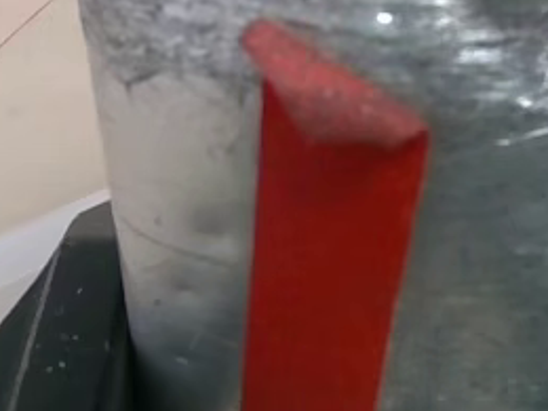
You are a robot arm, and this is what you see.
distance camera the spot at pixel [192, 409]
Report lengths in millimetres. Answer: about 65 millimetres
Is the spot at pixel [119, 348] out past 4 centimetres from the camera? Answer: yes
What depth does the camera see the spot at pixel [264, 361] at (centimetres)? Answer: about 5.8 centimetres
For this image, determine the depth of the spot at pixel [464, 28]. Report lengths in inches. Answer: about 2.0 inches
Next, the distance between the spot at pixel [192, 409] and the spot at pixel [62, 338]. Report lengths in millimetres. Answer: about 12 millimetres
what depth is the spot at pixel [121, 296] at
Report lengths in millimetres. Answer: about 70 millimetres
